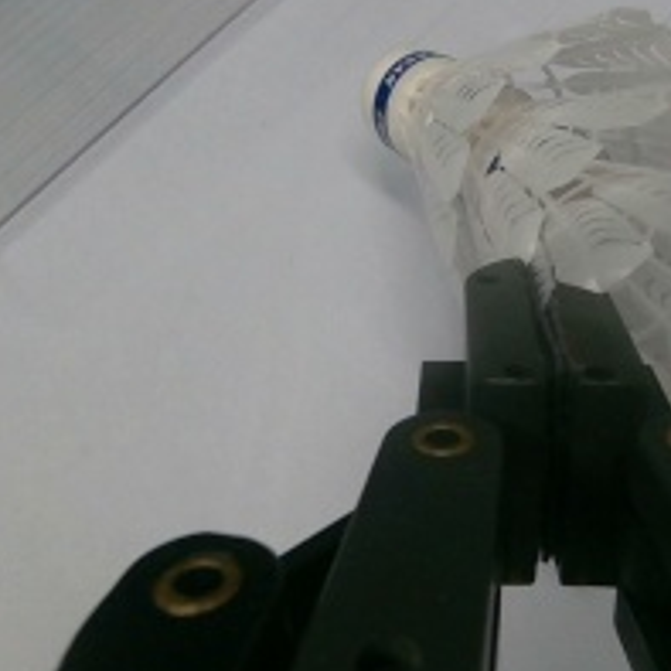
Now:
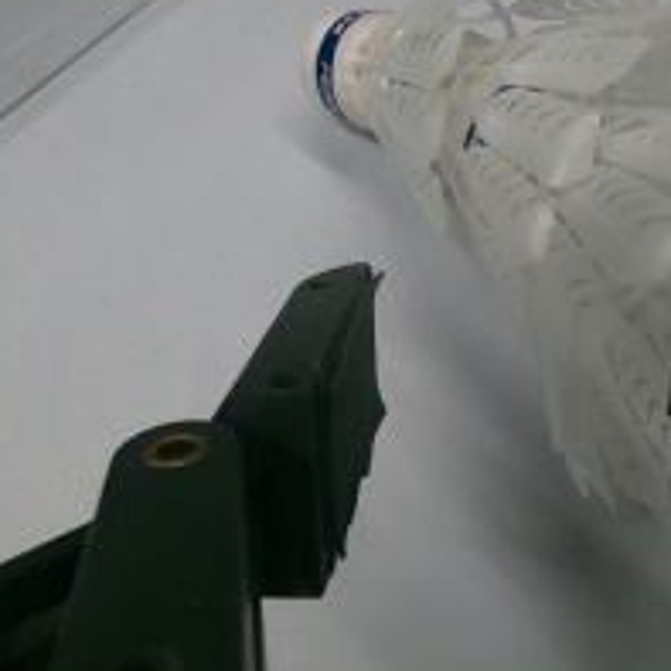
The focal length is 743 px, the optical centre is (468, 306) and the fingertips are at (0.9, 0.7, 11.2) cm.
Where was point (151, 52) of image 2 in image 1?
[234, 68]
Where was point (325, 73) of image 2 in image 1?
[381, 106]
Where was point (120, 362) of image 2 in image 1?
[206, 357]
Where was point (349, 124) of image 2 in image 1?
[396, 151]
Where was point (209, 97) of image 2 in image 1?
[282, 114]
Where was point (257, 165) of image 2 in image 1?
[320, 182]
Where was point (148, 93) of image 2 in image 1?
[230, 109]
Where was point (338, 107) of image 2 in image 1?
[388, 136]
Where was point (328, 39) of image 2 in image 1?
[389, 75]
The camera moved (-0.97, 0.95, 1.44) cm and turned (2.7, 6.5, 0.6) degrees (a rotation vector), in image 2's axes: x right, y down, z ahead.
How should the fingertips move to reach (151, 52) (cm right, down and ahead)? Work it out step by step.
Same point in image 1: (234, 68)
Lens distortion: small
With the camera's turn undone = (234, 68) rotated by (-2.7, -6.5, -0.6) degrees = (139, 100)
Shift in y = 100 − 52 = 48 px
Pixels from centre = 100 − 306 = -206 px
Depth = (focal length × move down − pixels from centre × move ahead) / shift = (743 × 0.95 − (-206) × 1.44) / 48 = (705.85 − (-296.64)) / 48 = 1002.49 / 48 = 20.9 cm
Right of the camera = (x − centre x) × depth / focal length = (151 − 468) × 20.9 / 743 = -8.9 cm
Down from the camera = (y − centre y) × depth / focal length = (52 − 306) × 20.9 / 743 = -7.1 cm
Offset = (right, down, depth) − fingertips = (-8.9, -7.1, 20.9) − (0.9, 0.7, 11.2) = (-9.8, -7.8, 9.7) cm
Is that point where the fingertips would close? no
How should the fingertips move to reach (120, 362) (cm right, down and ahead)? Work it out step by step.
Same point in image 1: (206, 357)
Lens distortion: small
With the camera's turn undone = (206, 357) rotated by (-2.7, -6.5, -0.6) degrees = (106, 399)
Shift in y = 399 − 362 = 37 px
Pixels from centre = 399 − 306 = 93 px
Depth = (focal length × move down − pixels from centre × move ahead) / shift = (743 × 0.95 − 93 × 1.44) / 37 = (705.85 − 133.92) / 37 = 571.93 / 37 = 15.5 cm
Right of the camera = (x − centre x) × depth / focal length = (120 − 468) × 15.5 / 743 = -7.3 cm
Down from the camera = (y − centre y) × depth / focal length = (362 − 306) × 15.5 / 743 = 1.2 cm
Offset = (right, down, depth) − fingertips = (-7.3, 1.2, 15.5) − (0.9, 0.7, 11.2) = (-8.2, 0.5, 4.3) cm
Is that point where the fingertips would close? no
